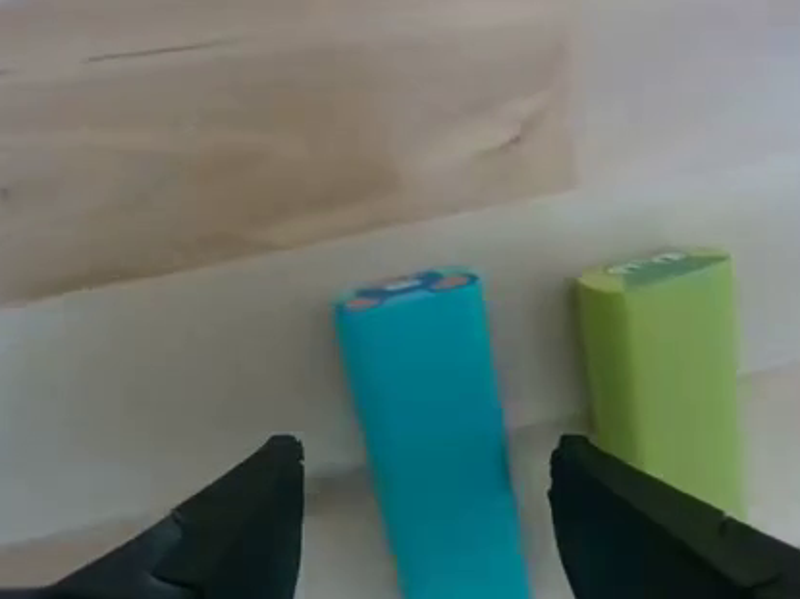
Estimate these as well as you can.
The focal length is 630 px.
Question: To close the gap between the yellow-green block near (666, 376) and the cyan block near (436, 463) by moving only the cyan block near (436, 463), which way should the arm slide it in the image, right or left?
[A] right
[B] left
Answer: A

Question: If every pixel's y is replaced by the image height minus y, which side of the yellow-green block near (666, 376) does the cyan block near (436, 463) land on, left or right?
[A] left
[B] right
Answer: A

